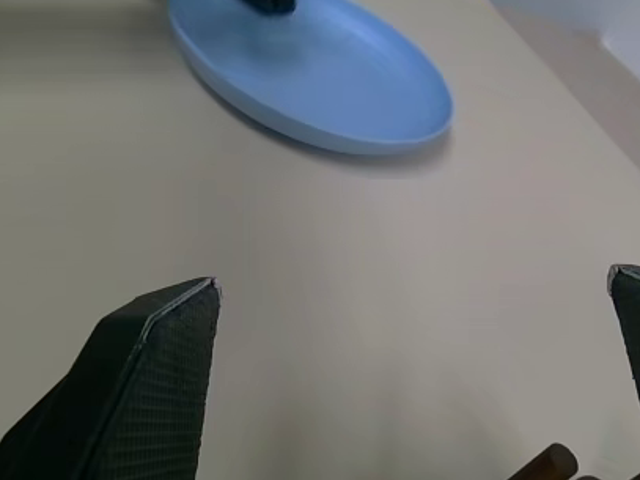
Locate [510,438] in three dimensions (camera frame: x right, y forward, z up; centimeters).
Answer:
(7.9, 25.2, -8.3)

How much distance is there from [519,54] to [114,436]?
25.00 inches

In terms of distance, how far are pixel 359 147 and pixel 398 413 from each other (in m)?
0.159

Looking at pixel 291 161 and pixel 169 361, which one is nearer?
pixel 169 361

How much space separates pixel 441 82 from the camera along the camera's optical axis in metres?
0.433

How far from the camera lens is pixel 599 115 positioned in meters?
0.600

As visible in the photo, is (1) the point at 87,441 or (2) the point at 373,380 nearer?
(1) the point at 87,441

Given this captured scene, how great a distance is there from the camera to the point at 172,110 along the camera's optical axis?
32.2cm

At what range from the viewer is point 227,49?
0.377m

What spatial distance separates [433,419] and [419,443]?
14 mm

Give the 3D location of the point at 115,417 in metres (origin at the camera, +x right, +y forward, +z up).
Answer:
(-0.021, 0.064, -0.018)

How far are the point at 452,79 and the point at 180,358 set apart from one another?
1.510ft

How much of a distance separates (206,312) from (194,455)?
0.071ft

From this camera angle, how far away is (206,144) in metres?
0.314

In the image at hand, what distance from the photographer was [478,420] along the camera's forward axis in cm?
25.3

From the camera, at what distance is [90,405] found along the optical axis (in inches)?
2.55

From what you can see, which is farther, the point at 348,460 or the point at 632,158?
the point at 632,158

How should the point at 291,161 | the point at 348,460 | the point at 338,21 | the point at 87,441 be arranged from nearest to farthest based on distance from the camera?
the point at 87,441 → the point at 348,460 → the point at 291,161 → the point at 338,21

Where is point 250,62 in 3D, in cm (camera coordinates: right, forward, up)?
(-4.1, 37.8, 10.6)

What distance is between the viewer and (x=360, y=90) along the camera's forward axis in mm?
406

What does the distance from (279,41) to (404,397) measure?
262 millimetres

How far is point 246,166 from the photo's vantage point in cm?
31.4

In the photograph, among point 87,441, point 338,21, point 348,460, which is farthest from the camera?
point 338,21
